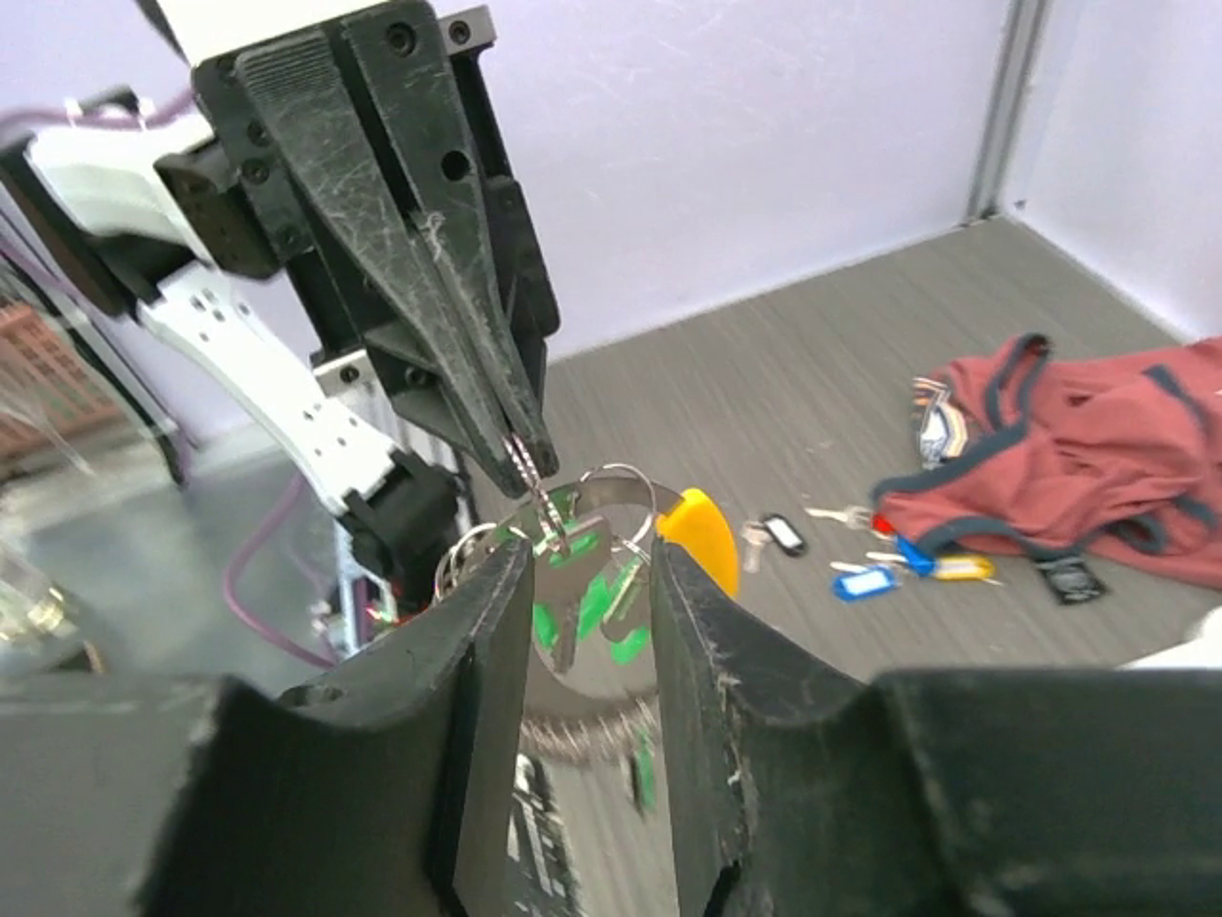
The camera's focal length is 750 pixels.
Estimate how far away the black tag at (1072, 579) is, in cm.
54.0
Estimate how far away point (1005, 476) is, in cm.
59.0
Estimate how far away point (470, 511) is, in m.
0.703
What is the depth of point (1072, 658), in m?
0.539
